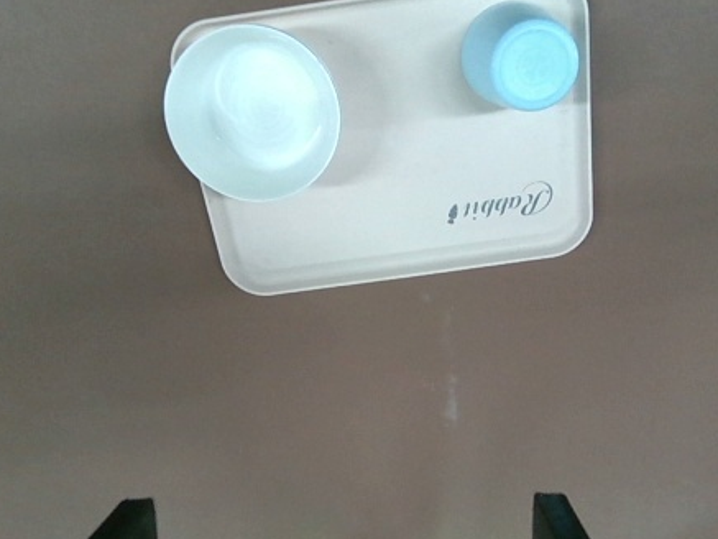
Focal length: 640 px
fingertips to the light blue cup under 15 cm?
=> no
